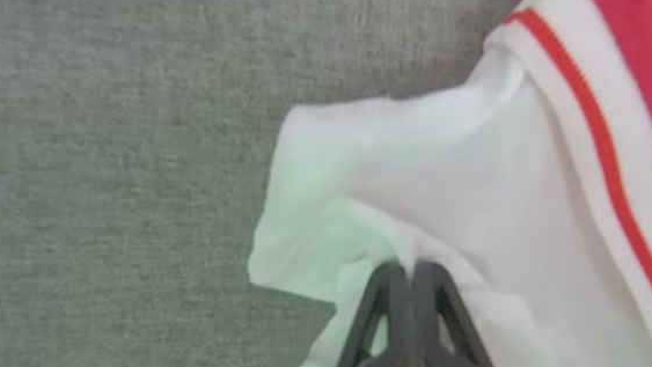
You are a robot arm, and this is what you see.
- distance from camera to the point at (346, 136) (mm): 103
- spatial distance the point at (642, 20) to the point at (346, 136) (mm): 61
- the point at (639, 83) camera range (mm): 101
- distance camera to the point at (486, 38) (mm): 110
